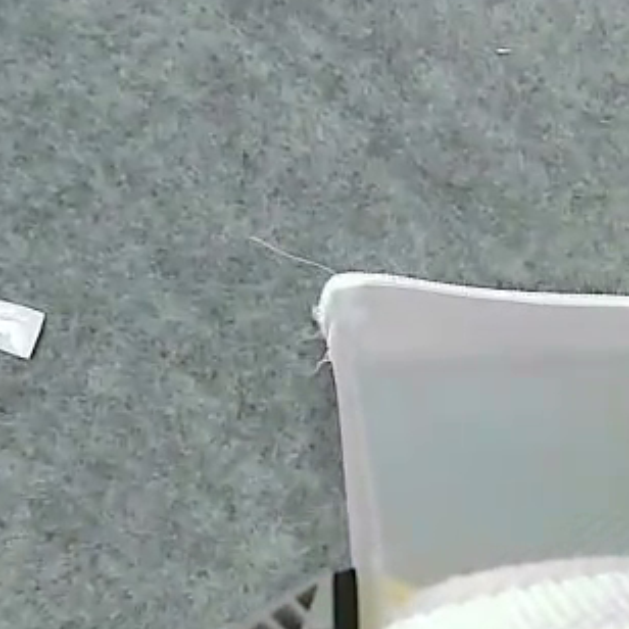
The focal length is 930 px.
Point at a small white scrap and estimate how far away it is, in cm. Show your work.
Location: (19, 325)
Endpoints: (6, 354), (23, 304)
Span in the image = √((23 - 6)² + (354 - 304)²) = 53 px
Physical span ≈ 1.5 cm
Distance from the camera = focal length × physical span / span in the image = 930 × 1.5 / 53 = 26.3 cm
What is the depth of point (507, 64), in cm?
30.0
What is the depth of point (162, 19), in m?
0.280
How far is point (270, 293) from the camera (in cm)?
28.1
